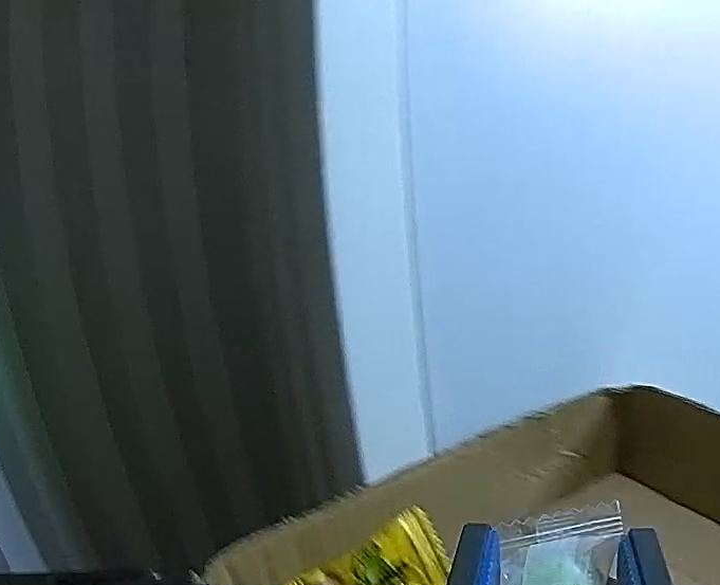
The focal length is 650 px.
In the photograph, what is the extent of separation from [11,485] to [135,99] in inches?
9.00

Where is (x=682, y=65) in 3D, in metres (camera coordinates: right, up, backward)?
(0.177, 0.139, -0.331)

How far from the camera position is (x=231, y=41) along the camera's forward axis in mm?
338

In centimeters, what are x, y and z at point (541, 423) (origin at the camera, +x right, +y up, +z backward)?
(9.3, -6.8, -32.3)

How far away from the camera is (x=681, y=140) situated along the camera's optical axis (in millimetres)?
345

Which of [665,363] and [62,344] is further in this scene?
[665,363]

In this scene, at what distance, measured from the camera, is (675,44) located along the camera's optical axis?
12.82 inches

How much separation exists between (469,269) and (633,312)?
0.130 meters

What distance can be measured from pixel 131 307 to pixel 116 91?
12.0 cm

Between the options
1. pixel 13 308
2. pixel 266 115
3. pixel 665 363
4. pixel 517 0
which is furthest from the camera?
pixel 665 363

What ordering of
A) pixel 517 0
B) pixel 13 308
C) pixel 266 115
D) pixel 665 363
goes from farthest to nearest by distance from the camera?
pixel 665 363, pixel 13 308, pixel 266 115, pixel 517 0

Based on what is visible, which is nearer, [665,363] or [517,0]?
[517,0]

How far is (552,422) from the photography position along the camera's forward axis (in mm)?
327

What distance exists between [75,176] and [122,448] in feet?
0.524

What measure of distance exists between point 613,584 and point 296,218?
8.32 inches

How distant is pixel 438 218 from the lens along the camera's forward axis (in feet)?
0.911

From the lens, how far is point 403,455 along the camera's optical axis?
29.0cm

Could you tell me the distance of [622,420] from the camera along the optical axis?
13.54 inches

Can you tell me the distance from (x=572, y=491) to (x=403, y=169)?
0.205 m

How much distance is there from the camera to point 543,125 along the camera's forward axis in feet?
0.969

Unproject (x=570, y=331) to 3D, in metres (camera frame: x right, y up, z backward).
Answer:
(0.112, -0.020, -0.335)

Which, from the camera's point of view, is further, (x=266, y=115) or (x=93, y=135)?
(x=93, y=135)

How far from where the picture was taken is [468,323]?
29.8cm
